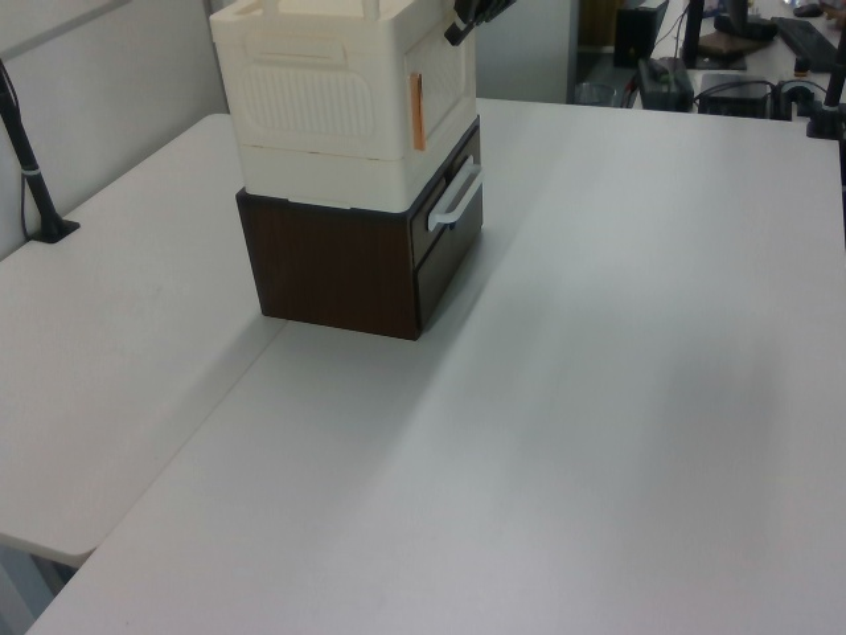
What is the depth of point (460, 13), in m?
1.044
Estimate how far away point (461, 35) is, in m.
1.079
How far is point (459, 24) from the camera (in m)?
1.072
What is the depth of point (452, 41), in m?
1.087
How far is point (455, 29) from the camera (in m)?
1.075
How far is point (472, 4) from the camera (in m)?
1.009
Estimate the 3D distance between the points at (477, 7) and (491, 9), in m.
0.023
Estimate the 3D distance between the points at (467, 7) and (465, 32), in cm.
6.2
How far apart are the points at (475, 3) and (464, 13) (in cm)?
3.4
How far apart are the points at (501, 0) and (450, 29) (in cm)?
7.8
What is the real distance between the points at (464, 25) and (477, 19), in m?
0.019
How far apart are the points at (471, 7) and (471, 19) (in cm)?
3.3
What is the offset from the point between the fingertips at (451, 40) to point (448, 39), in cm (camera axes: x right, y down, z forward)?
-0.4, 0.0, -0.6
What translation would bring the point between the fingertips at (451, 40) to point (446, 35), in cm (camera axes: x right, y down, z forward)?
-0.7, -0.5, -0.6
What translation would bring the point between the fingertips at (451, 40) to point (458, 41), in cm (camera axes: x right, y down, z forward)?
0.9, 0.5, -1.1
